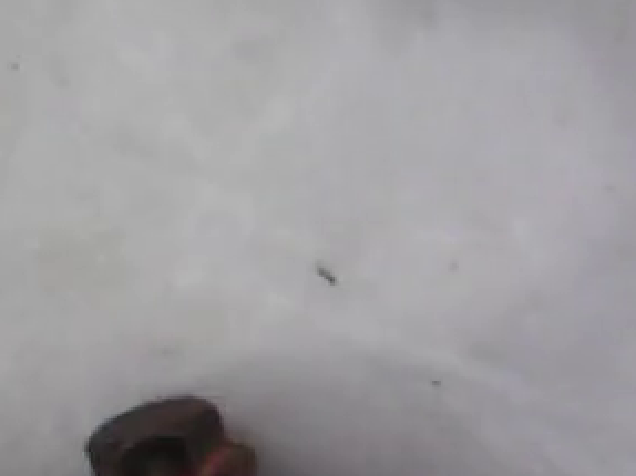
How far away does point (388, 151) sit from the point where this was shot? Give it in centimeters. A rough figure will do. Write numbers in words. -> thirteen centimetres
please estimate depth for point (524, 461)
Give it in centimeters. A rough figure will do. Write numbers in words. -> thirteen centimetres
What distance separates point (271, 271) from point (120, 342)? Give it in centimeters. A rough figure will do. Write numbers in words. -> two centimetres
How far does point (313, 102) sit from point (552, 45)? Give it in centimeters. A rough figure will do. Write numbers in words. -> three centimetres
